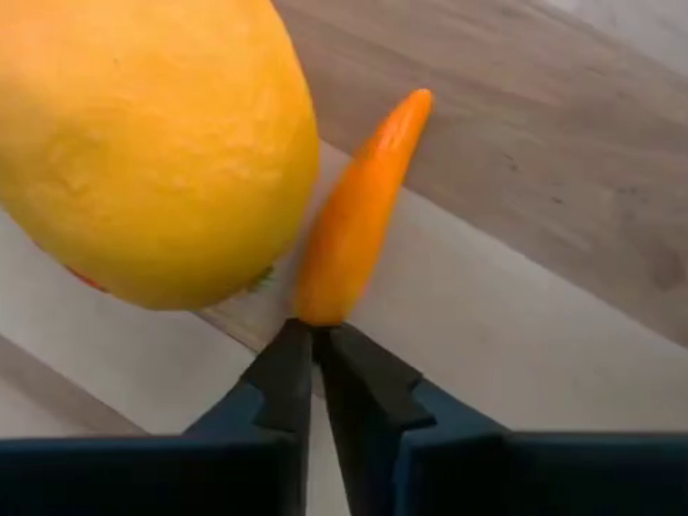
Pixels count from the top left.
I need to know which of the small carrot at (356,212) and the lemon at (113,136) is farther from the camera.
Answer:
The small carrot
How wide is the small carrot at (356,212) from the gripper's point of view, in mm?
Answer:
13mm
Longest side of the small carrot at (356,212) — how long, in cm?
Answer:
4.8cm
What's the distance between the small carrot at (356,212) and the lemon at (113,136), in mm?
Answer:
51mm
